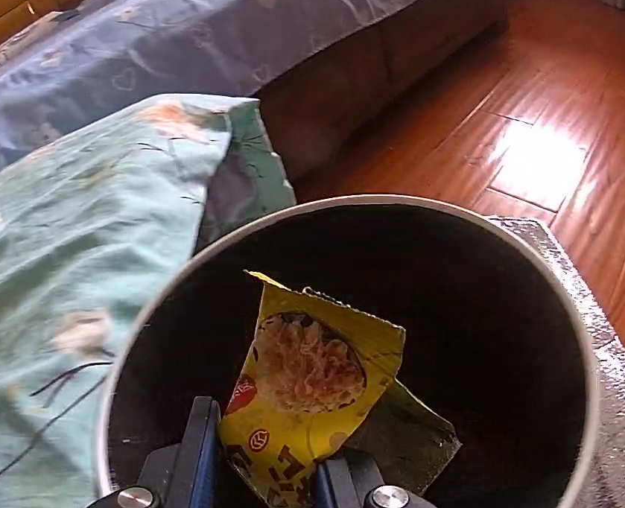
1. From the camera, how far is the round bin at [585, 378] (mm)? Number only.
136
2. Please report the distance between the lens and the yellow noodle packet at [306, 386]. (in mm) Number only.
106
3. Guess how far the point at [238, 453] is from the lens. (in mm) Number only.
102
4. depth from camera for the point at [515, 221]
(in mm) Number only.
504
